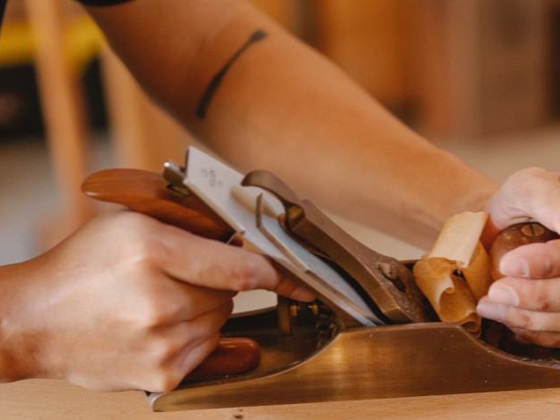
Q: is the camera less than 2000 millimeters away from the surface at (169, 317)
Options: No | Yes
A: Yes
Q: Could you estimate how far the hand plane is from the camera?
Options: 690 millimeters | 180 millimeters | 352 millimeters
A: 690 millimeters
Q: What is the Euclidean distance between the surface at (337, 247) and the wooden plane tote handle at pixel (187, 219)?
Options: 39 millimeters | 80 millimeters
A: 80 millimeters
